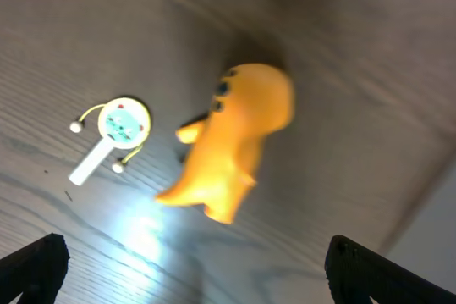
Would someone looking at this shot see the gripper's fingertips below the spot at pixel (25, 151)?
Yep.
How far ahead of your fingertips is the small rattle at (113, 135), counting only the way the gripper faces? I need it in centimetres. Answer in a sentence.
In the pointing direction, the distance still to close between the jaws and the small rattle at (113, 135) is 18.2 cm.
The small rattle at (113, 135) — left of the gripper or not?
Yep.
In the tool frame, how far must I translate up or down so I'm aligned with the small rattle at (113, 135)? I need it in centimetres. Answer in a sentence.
In the gripper frame, the vertical correction needed to align with the small rattle at (113, 135) is 3.2 cm down.
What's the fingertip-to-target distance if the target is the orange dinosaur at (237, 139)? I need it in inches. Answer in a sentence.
The distance separating the orange dinosaur at (237, 139) from the fingertips is 5.4 in.
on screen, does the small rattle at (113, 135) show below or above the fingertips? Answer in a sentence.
The small rattle at (113, 135) appears above the fingertips in the camera image.
